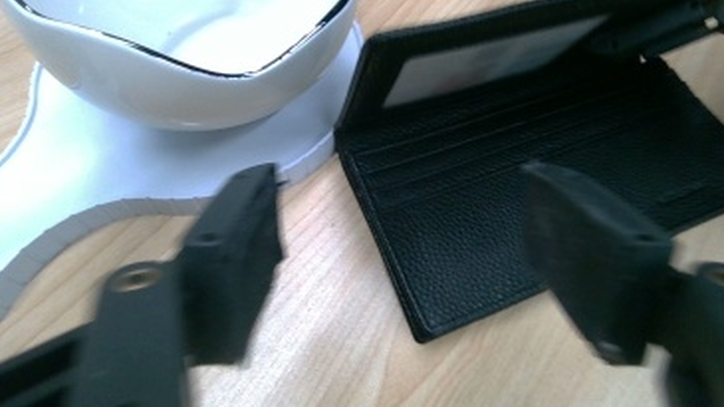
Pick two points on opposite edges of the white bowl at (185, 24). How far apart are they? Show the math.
Actual span ≈ 11.0 cm
Opposite edges: (18, 29), (348, 29)
Span in pixels = 348 - 18 = 330 px
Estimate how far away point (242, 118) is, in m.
0.17
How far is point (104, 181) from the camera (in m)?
0.19
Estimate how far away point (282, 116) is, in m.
0.21
